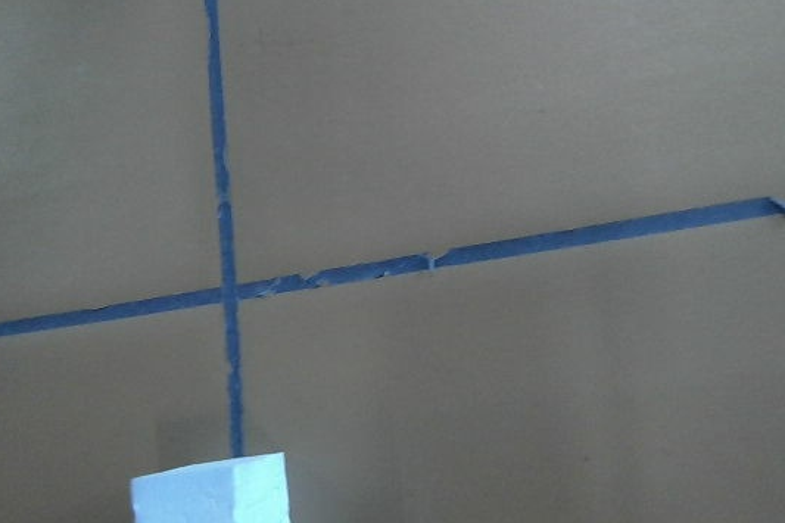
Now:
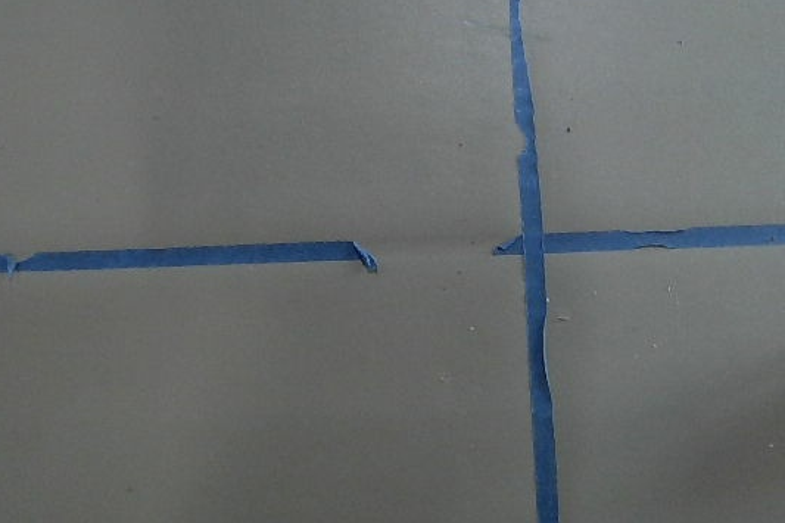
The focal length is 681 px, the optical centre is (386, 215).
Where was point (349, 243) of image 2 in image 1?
[767, 199]
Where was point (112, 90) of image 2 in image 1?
[493, 93]
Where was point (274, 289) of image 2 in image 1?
[696, 253]
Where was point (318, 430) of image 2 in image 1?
[774, 385]
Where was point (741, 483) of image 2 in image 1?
out of view
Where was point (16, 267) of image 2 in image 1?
[436, 263]
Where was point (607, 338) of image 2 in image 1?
out of view
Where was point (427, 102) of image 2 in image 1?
out of view
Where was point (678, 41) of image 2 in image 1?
out of view
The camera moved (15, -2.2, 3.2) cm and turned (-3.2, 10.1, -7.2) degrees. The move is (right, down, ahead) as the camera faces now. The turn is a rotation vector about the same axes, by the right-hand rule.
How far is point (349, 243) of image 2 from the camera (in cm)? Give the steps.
Same point in image 1: (767, 199)
Lens distortion: small
With the camera's turn undone = (767, 199) rotated by (3.2, -10.1, 7.2) degrees = (624, 201)
Shift in x = 624 - 349 = 275 px
Pixels from centre = 624 - 386 = 238 px
Depth = (focal length * move right - pixels from centre * move ahead) / shift = (681 * 15 - 238 * 3.2) / 275 = (10215 - 761.6) / 275 = 9453.4 / 275 = 34.4 cm
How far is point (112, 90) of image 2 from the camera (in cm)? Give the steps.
Same point in image 1: (493, 93)
Lens distortion: small
With the camera's turn undone = (493, 93) rotated by (3.2, -10.1, 7.2) degrees = (390, 62)
Shift in x = 390 - 112 = 278 px
Pixels from centre = 390 - 386 = 4 px
Depth = (focal length * move right - pixels from centre * move ahead) / shift = (681 * 15 - 4 * 3.2) / 278 = (10215 - 12.8) / 278 = 10202.2 / 278 = 36.7 cm
